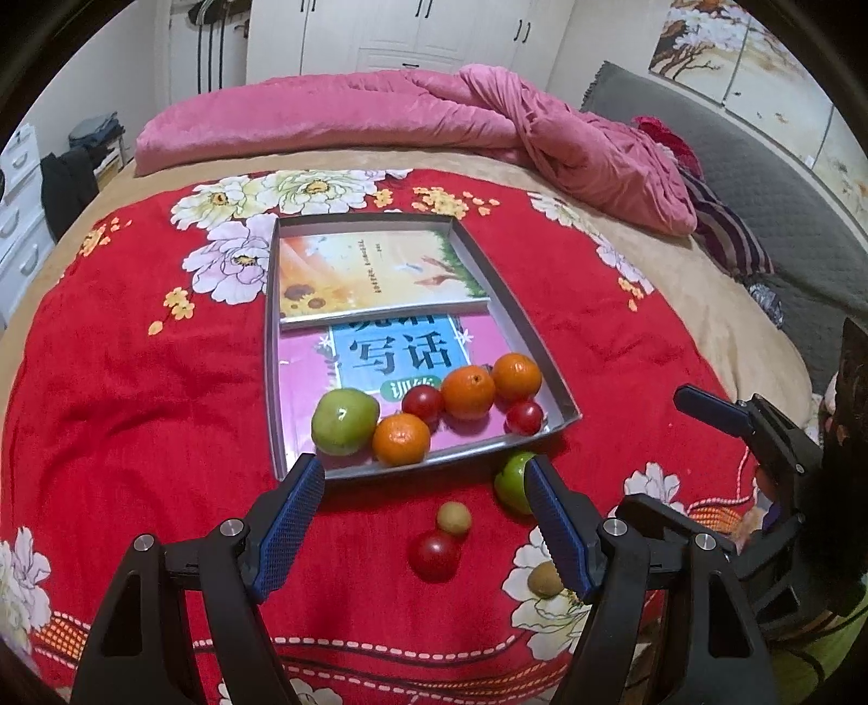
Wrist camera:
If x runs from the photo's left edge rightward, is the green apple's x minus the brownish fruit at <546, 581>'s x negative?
Yes.
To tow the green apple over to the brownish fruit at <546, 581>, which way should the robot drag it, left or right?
Right.
